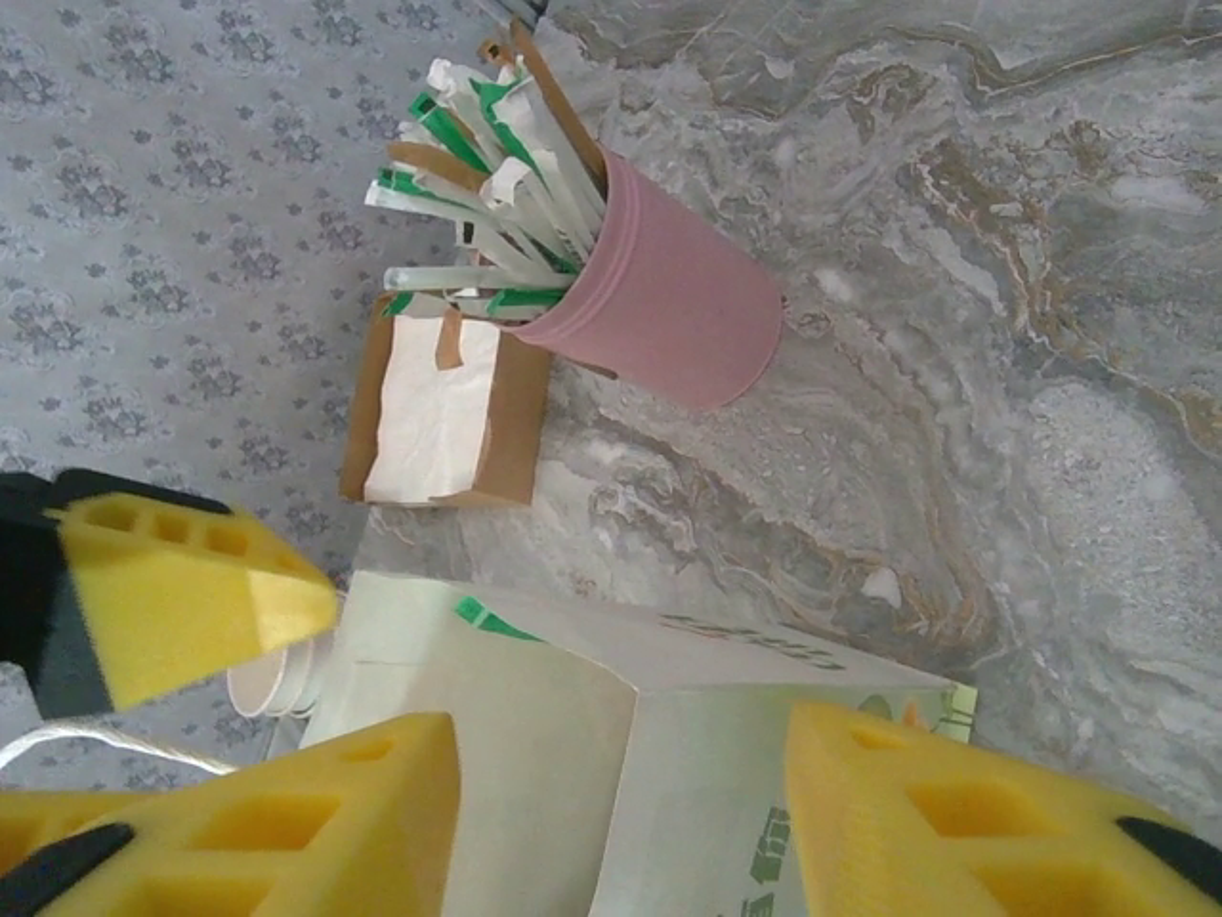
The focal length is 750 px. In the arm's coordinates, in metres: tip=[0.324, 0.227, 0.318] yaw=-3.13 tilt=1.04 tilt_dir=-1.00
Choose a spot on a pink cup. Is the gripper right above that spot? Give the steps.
Pink cup: at (659, 297)
Spot straight below the gripper: (1117, 741)
Error right in the image: about -0.135 m
Error up in the image: about 0.219 m
Image right, in the arm's axes = (cos(yaw), sin(yaw)) = (cos(-3.13), sin(-3.13)) = (-1.000, -0.012)
Image up, in the arm's axes = (-sin(yaw), cos(yaw)) = (0.012, -1.000)
Move = error right * image right + error up * image up = -0.135 * (-1.000, -0.012) + 0.219 * (0.012, -1.000) = (0.138, -0.217) m
Goal = tip + move = (0.324, 0.227) + (0.138, -0.217) = (0.462, 0.010) m
Length of the move = sqrt(0.138^2 + (-0.217)^2) = 0.257 m
Lined up (within 0.02 m)? 0.257 >= 0.02, so no
